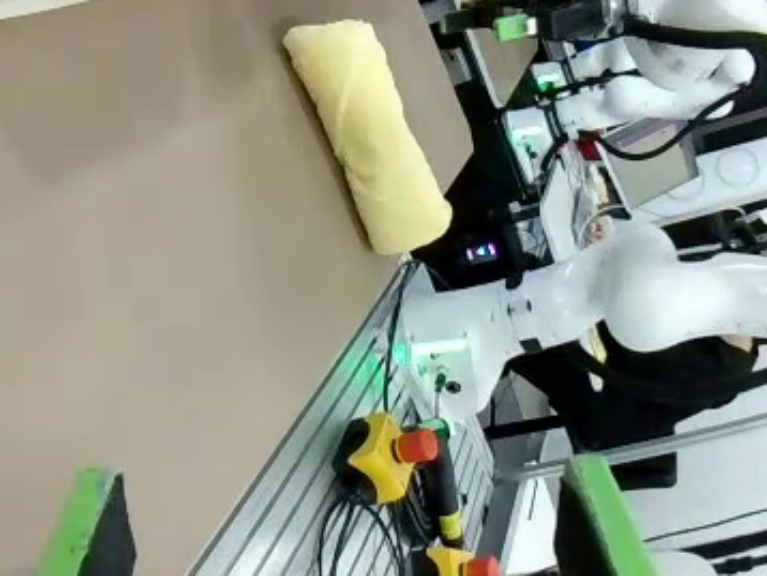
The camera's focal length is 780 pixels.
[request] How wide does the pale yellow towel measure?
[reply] 69 millimeters
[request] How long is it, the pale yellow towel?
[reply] 211 millimeters
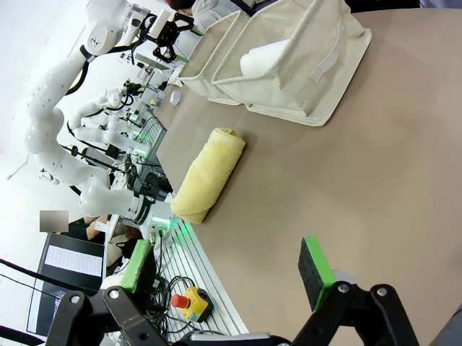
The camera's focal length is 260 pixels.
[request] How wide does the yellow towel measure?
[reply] 85 millimeters
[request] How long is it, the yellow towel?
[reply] 223 millimeters
